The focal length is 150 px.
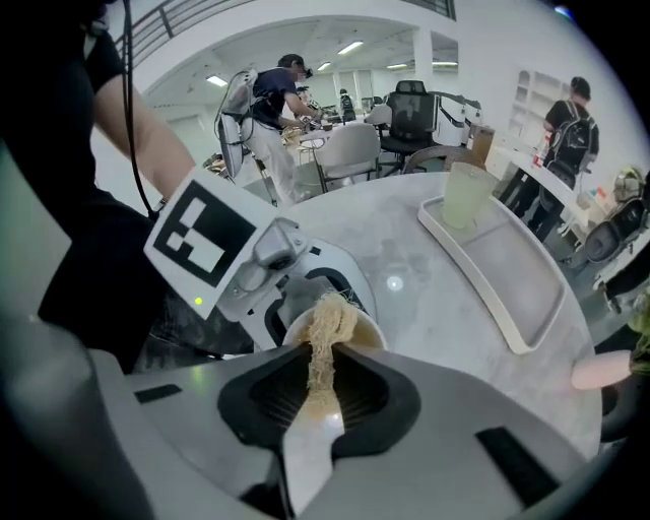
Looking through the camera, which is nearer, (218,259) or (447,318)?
(218,259)

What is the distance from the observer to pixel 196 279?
0.081m

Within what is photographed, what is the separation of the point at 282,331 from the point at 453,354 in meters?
0.216

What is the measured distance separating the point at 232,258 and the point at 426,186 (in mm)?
460

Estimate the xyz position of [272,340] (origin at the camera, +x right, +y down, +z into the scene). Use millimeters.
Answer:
(-48, 69, 129)

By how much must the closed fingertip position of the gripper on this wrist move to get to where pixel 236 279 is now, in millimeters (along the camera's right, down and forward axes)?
(-62, -42, 2)

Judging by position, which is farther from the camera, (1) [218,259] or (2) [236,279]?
(2) [236,279]

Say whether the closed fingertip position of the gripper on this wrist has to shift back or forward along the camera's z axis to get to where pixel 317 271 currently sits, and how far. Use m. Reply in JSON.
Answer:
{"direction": "forward", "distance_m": 0.032}

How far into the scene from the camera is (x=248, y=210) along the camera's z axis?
0.086 metres

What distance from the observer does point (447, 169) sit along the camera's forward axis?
75.6cm

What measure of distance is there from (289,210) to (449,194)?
35.3 centimetres

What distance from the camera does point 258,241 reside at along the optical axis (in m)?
0.093

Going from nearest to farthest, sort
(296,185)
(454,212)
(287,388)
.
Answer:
(287,388)
(454,212)
(296,185)

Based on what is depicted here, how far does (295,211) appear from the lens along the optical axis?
0.372 m

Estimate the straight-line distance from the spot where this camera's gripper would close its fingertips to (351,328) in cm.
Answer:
2.8

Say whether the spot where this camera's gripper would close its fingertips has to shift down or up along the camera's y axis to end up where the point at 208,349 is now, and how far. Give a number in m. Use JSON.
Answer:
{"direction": "down", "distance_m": 0.087}

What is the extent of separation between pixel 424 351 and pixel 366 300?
0.116 m

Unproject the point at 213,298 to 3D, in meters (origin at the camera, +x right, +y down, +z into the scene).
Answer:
(-0.074, 0.021, 0.088)

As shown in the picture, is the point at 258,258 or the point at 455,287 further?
the point at 455,287

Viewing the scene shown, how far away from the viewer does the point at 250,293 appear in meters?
0.121

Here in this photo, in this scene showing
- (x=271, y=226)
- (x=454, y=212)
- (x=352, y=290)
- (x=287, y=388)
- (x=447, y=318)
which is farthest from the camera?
(x=454, y=212)

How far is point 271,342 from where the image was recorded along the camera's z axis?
0.129 m

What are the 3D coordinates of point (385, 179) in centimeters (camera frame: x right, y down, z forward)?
(17.0, -24.4, 38.4)

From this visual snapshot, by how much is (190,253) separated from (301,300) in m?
0.175

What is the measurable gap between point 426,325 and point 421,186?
353 millimetres

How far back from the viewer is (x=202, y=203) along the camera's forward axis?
73 millimetres

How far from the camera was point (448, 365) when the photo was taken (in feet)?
0.470
